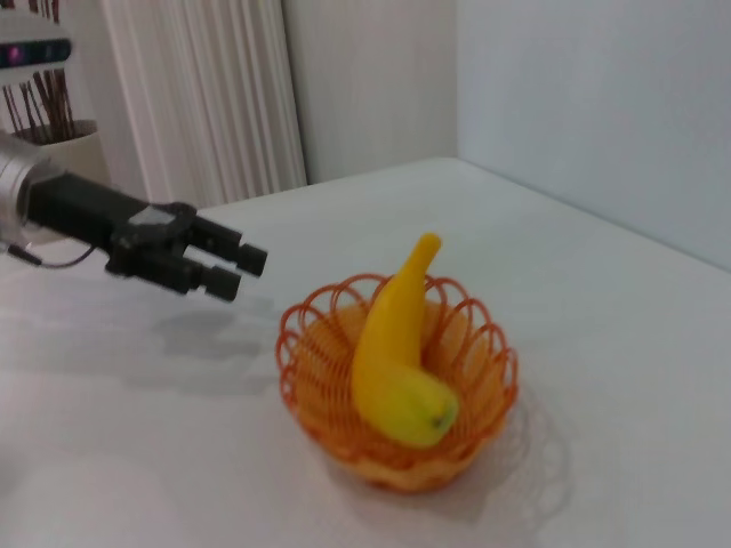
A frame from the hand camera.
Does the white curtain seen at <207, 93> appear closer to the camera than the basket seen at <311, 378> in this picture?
no

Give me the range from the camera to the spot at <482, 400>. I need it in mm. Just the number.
356

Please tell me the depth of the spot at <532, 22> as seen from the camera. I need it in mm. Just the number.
641

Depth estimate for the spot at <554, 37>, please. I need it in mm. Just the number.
617

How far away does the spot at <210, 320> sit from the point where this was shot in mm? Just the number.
508

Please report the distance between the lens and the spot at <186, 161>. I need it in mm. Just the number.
1412

